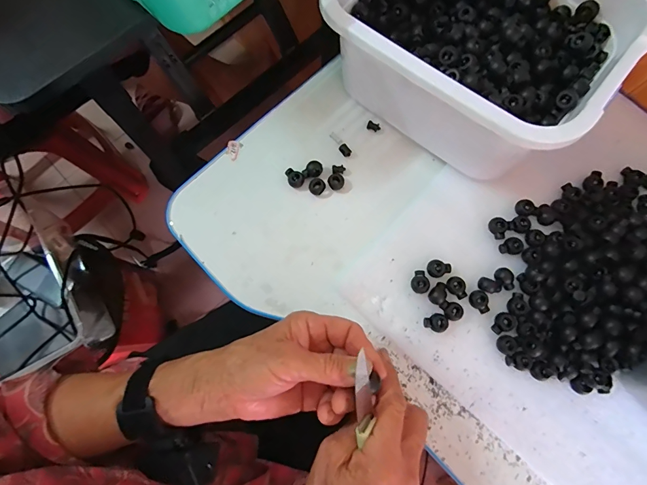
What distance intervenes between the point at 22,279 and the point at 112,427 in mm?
509

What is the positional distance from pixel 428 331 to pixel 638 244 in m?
0.208

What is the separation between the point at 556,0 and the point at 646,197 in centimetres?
21.5

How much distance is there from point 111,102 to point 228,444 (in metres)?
0.739

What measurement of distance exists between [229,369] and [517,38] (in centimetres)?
37.2

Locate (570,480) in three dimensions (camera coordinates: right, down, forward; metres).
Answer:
(0.222, 0.213, 0.333)

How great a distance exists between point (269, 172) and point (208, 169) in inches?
2.77

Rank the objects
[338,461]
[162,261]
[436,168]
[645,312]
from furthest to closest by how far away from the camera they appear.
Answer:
[162,261]
[436,168]
[645,312]
[338,461]

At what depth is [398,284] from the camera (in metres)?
0.368

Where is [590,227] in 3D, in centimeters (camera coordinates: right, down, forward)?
(26.0, -1.5, 36.4)

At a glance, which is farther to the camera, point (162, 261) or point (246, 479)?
point (162, 261)

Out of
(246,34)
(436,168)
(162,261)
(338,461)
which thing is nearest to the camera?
(338,461)

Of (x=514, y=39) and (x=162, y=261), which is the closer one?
(x=514, y=39)

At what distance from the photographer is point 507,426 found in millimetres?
341

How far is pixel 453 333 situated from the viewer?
0.358 meters

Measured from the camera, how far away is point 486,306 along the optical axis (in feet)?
1.172

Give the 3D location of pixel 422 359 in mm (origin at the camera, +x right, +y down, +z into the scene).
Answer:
(96, 113, 355)

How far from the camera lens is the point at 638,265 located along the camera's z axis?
13.43 inches

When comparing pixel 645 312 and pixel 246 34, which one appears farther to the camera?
pixel 246 34

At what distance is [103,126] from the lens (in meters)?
1.144

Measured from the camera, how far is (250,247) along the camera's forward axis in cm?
39.0

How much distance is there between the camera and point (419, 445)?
0.879 feet

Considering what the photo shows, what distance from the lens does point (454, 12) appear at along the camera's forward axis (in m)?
0.360
